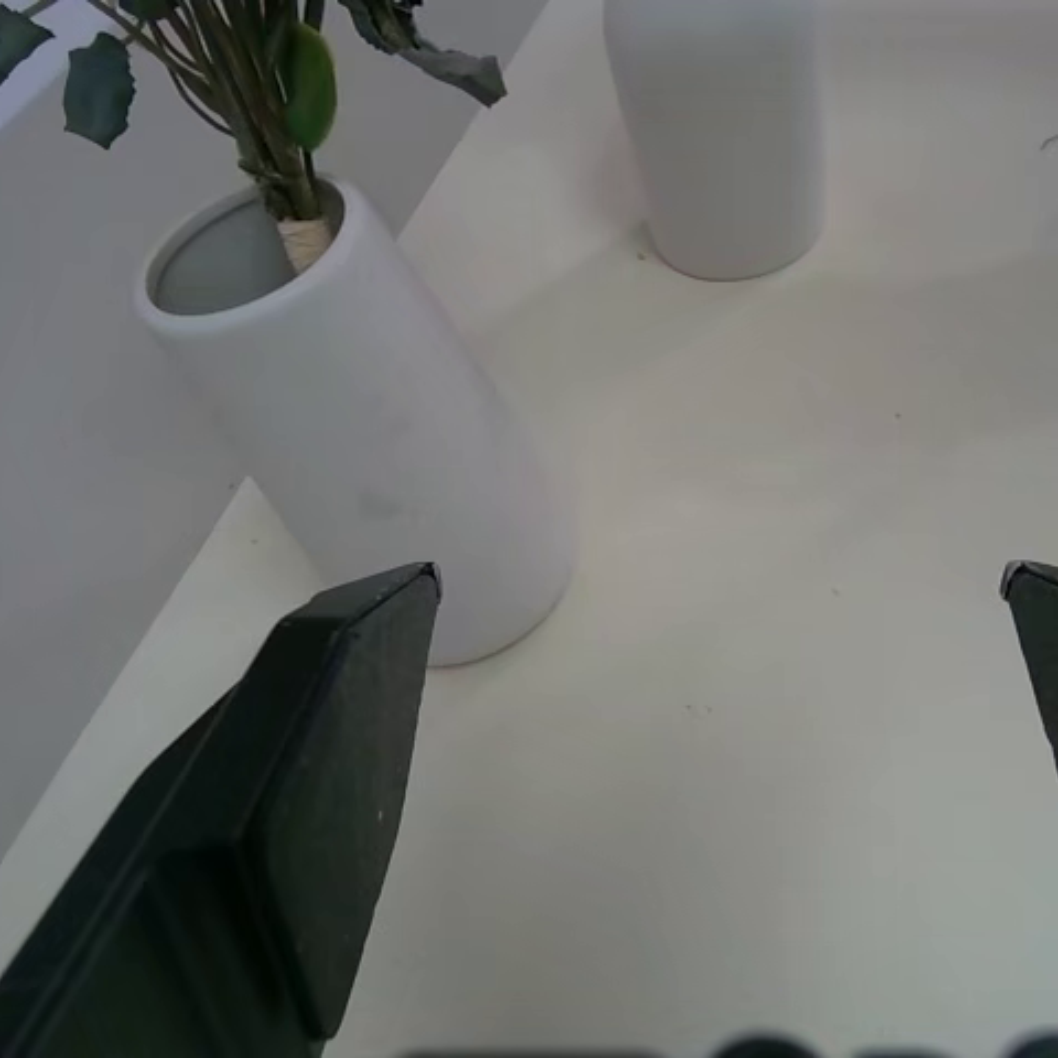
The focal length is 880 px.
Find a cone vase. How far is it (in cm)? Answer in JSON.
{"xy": [362, 422], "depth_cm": 21.0}
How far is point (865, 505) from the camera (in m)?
0.289
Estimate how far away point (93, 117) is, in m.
0.193
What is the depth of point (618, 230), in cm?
40.2
